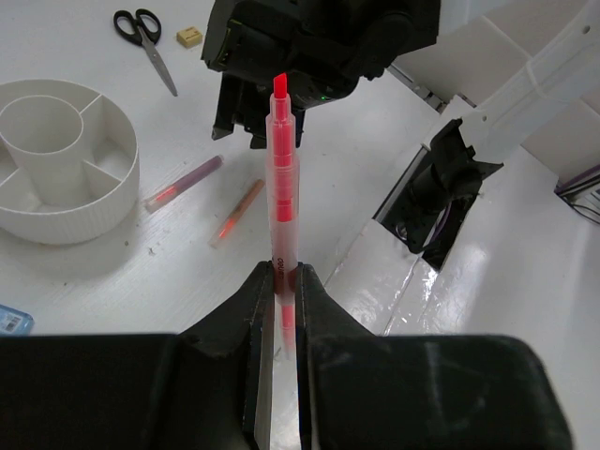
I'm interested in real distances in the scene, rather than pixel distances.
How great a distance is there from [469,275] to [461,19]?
39.4 cm

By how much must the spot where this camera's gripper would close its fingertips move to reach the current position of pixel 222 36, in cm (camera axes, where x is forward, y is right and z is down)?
(10.3, -5.0, -15.1)

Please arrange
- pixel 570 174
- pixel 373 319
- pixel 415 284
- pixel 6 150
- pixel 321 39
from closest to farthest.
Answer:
1. pixel 321 39
2. pixel 6 150
3. pixel 373 319
4. pixel 415 284
5. pixel 570 174

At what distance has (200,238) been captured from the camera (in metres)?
0.435

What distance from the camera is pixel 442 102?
2.422ft

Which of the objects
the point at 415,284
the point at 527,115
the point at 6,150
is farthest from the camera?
the point at 415,284

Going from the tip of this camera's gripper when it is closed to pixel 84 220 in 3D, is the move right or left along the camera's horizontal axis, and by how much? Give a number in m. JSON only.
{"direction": "left", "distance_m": 0.193}

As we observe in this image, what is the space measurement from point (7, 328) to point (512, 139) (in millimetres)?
548

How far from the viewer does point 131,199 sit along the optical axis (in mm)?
379

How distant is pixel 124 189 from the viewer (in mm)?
343

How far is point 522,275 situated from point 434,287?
0.185 meters

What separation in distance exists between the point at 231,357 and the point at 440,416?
0.030m

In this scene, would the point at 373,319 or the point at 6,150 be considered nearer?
the point at 6,150

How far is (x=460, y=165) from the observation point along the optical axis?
0.460 metres

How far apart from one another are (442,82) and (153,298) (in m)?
0.672

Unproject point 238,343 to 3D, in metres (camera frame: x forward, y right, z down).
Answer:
(0.069, -0.012, 0.021)

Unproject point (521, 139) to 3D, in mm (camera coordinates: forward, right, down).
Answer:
(420, 253, -105)

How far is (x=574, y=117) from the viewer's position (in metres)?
0.655

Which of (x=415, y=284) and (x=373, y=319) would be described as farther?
(x=415, y=284)

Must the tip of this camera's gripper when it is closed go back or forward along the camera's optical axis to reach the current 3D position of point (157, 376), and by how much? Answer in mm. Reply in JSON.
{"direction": "back", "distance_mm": 115}

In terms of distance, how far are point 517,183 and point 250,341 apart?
29.56 inches

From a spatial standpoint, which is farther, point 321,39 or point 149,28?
point 149,28

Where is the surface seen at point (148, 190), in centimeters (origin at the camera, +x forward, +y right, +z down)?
(43.7, -18.4, -4.7)

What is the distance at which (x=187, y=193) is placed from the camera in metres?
0.452

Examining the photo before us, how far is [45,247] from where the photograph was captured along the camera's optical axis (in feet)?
1.222

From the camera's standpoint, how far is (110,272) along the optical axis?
385 mm

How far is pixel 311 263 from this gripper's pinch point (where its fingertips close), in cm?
32.4
